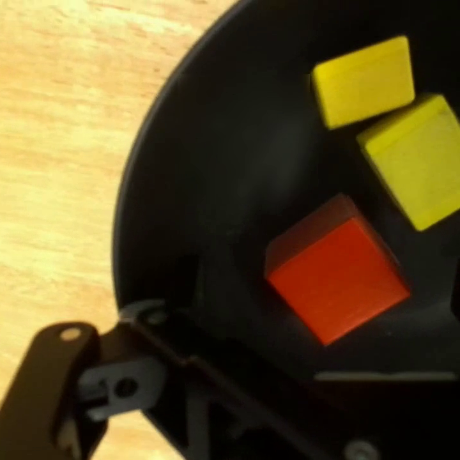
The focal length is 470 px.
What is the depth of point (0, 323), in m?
0.214
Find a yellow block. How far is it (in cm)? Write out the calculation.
Location: (429, 166)
Endpoints: (398, 115), (454, 212)
Size in pixels = √((454 − 398)² + (212 − 115)²) = 112 px
Physical size ≈ 3.7 cm
Distance = focal length × physical size / size in pixels = 470 × 3.7 / 112 = 15.5 cm
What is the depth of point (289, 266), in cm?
14.7
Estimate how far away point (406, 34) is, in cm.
14.1
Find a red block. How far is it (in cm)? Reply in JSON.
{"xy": [338, 282], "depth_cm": 14.9}
